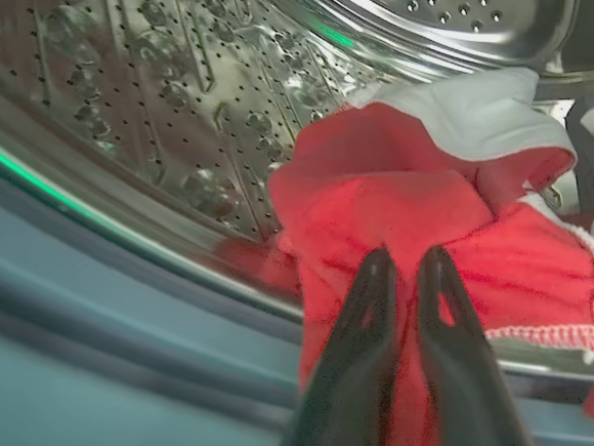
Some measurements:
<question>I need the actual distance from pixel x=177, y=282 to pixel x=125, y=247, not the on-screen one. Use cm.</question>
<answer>1.9 cm</answer>
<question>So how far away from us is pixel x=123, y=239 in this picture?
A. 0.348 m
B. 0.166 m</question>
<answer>B</answer>
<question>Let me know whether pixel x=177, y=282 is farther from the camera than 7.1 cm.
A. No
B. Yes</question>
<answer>B</answer>
